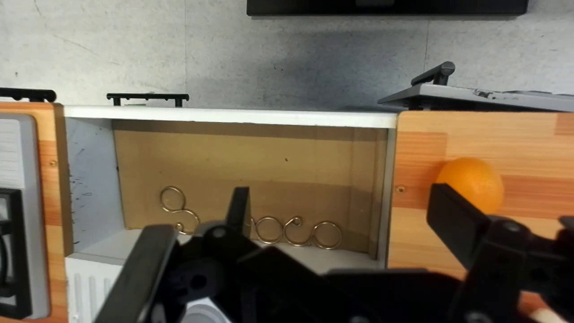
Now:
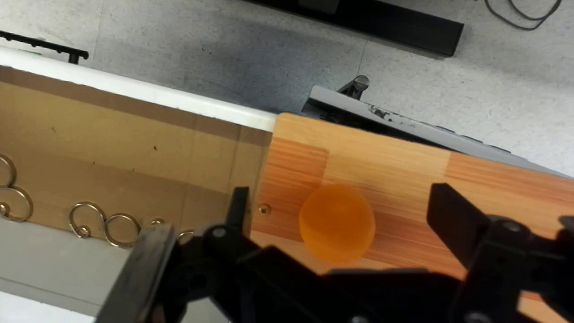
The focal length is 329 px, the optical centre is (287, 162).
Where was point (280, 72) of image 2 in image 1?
[349, 71]
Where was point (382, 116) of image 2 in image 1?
[486, 96]
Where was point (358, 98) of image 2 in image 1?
[447, 82]
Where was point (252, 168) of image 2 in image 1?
[367, 161]
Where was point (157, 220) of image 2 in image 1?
[295, 217]
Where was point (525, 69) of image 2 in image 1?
out of view
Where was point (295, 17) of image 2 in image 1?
[353, 17]
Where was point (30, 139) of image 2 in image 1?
[192, 171]
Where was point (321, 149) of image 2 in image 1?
[440, 133]
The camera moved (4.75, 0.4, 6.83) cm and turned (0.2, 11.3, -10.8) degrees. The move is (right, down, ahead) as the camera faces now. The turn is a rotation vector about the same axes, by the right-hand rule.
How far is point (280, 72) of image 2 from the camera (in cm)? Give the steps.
Same point in image 1: (349, 71)
Lens distortion: small
Corrected for the turn = (349, 71) rotated by (-0.2, -11.3, 10.8) degrees = (299, 81)
Shift in x = 299 − 280 = 19 px
Pixels from centre = 299 − 287 = 12 px
Depth = (focal length × move right − pixels from centre × move ahead) ÷ shift = (329 × 4.75 − 12 × 6.83) ÷ 19 = (1562.75 − 81.96) ÷ 19 = 1480.79 ÷ 19 = 77.9 cm
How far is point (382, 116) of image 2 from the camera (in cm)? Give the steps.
Same point in image 1: (486, 96)
Lens distortion: small
Corrected for the turn = (486, 96) rotated by (-0.2, -11.3, 10.8) degrees = (414, 132)
Shift in x = 414 − 382 = 32 px
Pixels from centre = 414 − 287 = 127 px
Depth = (focal length × move right − pixels from centre × move ahead) ÷ shift = (329 × 4.75 − 127 × 6.83) ÷ 32 = (1562.75 − 867.41) ÷ 32 = 695.34 ÷ 32 = 21.7 cm
